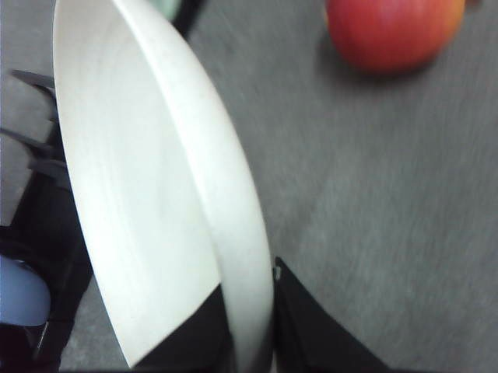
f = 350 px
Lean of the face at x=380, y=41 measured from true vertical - 23°
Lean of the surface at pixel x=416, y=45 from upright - 9°
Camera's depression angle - 59°
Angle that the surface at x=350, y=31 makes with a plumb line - 28°
